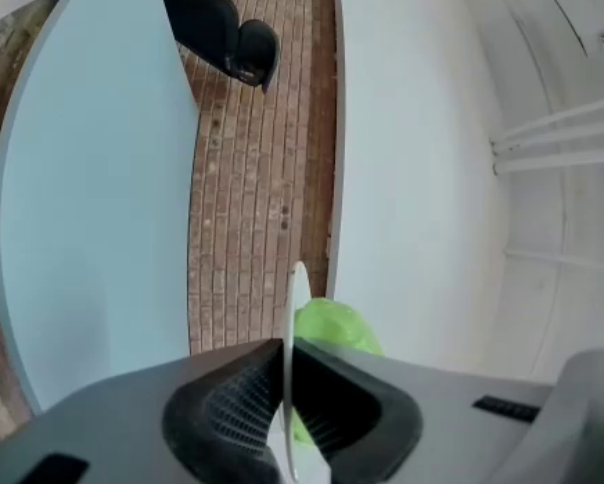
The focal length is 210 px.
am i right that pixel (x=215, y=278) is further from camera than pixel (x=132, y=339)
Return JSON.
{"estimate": true}
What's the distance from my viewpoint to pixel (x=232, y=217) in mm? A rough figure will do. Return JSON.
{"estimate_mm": 872}
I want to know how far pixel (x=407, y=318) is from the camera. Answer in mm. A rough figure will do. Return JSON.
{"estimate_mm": 1061}
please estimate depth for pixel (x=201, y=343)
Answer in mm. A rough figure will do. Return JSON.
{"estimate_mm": 869}
